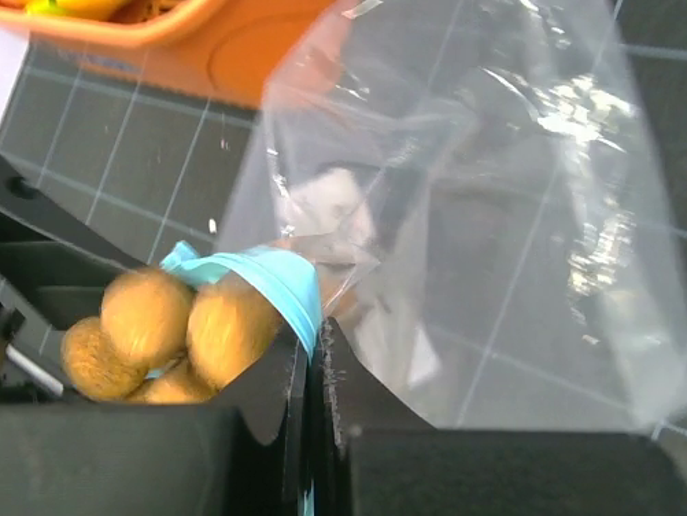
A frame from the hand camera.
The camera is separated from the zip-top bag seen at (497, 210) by 37 centimetres.
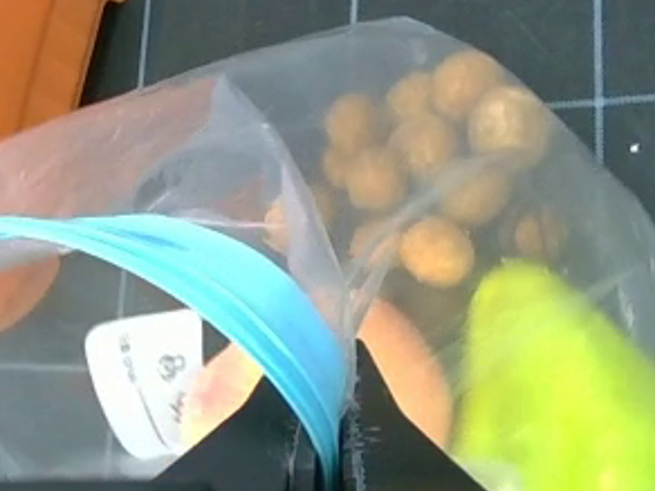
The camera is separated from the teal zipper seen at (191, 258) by 11 centimetres.
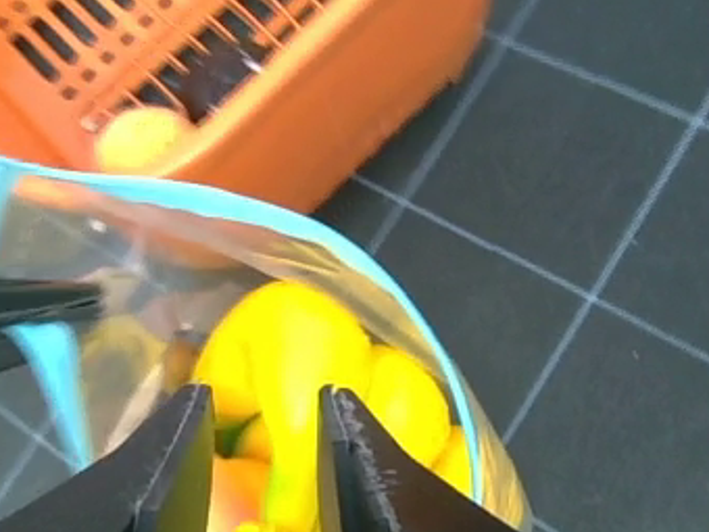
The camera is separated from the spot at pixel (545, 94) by 45 centimetres.
